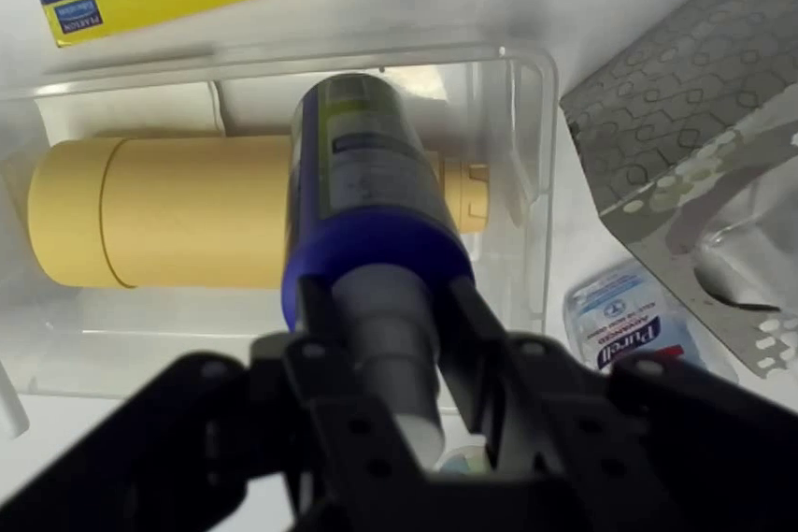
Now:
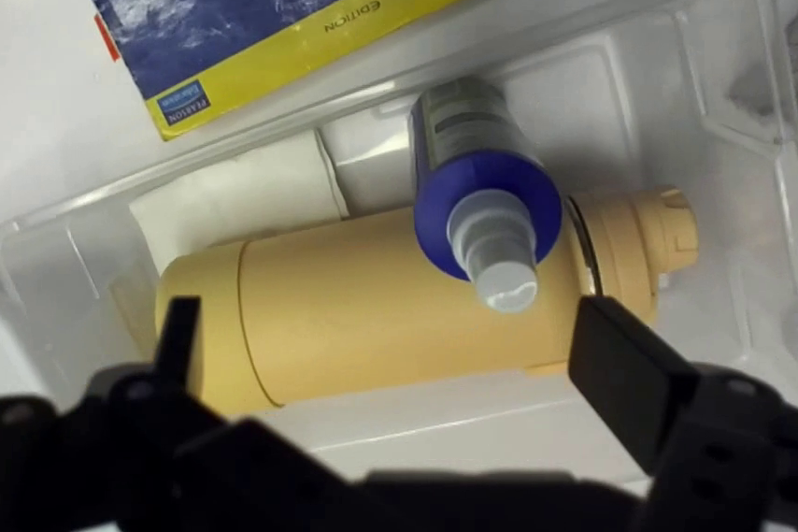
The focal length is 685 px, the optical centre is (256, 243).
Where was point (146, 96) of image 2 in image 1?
[44, 2]
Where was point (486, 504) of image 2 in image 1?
on the gripper
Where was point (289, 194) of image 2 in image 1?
[175, 109]
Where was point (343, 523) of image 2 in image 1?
on the gripper
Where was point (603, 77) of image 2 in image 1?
[458, 63]
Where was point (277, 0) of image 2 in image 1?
out of view
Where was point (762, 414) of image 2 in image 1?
on the gripper
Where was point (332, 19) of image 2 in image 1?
out of view
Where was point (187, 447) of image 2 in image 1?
on the gripper
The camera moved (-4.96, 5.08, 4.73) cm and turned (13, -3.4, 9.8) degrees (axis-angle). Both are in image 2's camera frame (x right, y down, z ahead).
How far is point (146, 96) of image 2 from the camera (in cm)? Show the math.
Match in image 1: (44, 2)
Lens distortion: small
With the camera's turn undone = (44, 2) rotated by (-13, 3.4, -9.8) degrees = (74, 201)
Parallax in y = 201 - 96 = 105 px
Pixels from centre = 201 - 243 = -42 px
Depth = (focal length * move down - pixels from centre * move ahead) / parallax = (685 * 5.08 - (-42) * 4.73) / 105 = (3479.8 - (-198.66)) / 105 = 3678.46 / 105 = 35.0 cm
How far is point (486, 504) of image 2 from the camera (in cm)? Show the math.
Match in image 1: it moves with the camera, so can't triangulate
Depth: about 9.1 cm
